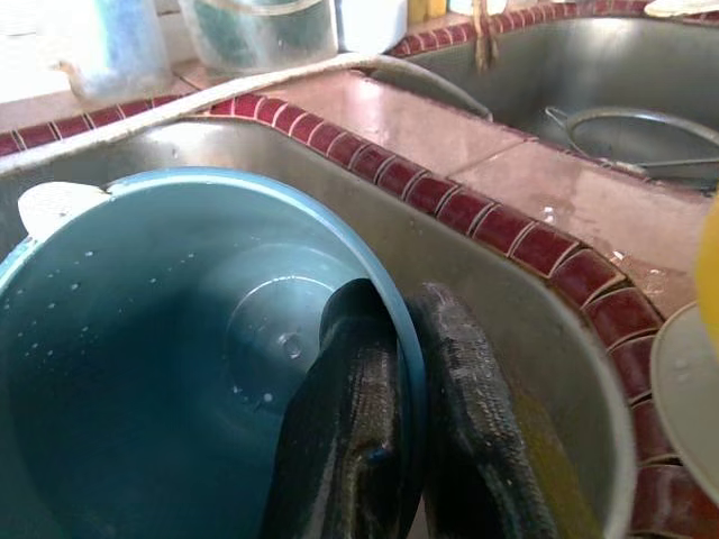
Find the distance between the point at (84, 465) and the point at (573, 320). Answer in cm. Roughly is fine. 15
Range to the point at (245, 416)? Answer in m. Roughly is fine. 0.14
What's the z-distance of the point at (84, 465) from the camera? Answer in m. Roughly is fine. 0.10
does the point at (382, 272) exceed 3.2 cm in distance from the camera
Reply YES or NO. YES
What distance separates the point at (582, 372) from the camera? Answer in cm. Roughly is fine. 15
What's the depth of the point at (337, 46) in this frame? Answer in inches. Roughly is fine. 13
